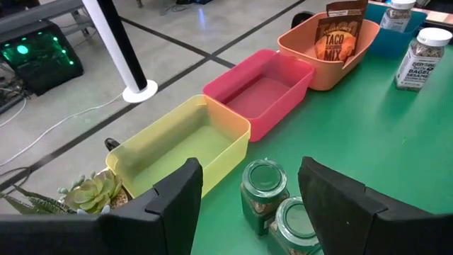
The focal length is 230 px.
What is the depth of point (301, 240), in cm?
18.9
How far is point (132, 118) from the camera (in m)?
1.768
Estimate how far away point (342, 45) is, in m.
0.467
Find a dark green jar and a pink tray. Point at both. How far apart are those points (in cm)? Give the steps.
Dark green jar: pixel (265, 192), depth ~ 22.4 cm
Pink tray: pixel (260, 88), depth ~ 49.9 cm
Gap across the image ~ 15.3 cm
Depth gap = 49.9 - 22.4 = 27.5 cm
Total distance = sqrt(gap across the image**2 + depth gap**2) = sqrt(15.3**2 + 27.5**2) = 31.5 cm
